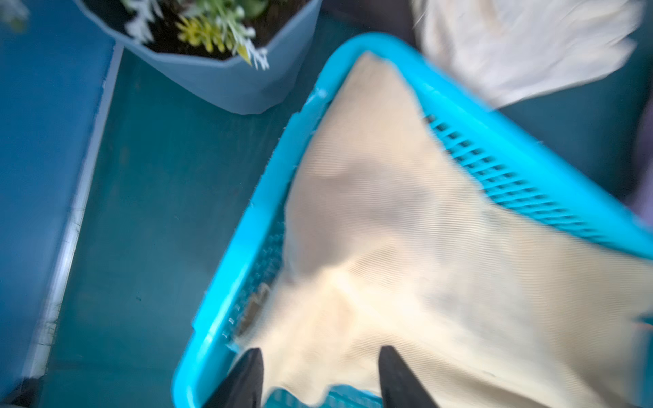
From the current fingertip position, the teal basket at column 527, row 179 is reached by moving 151mm right, 32mm up and 99mm forward.
